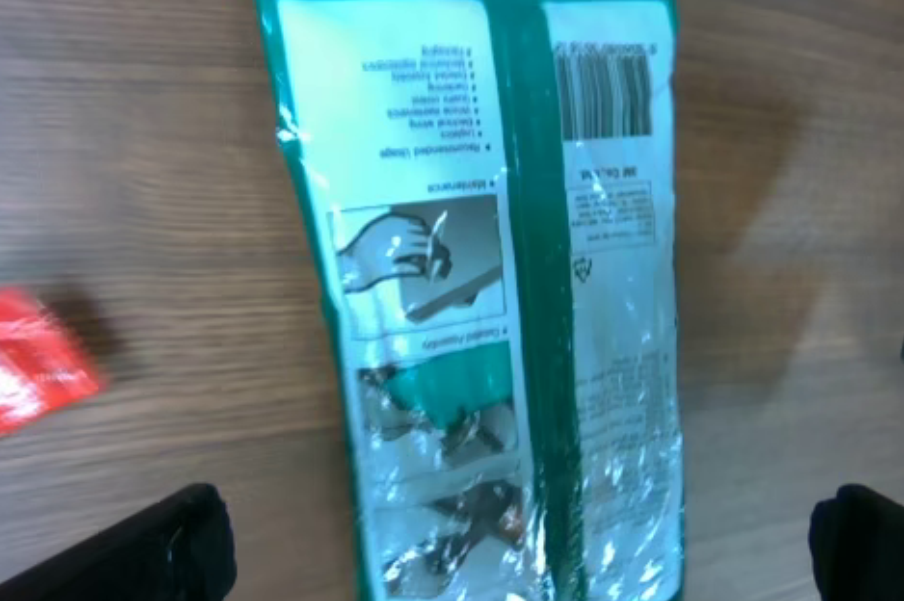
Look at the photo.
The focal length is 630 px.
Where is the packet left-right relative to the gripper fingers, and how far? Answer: About 0.5 inches to the left.
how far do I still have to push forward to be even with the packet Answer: 4.2 inches or so.
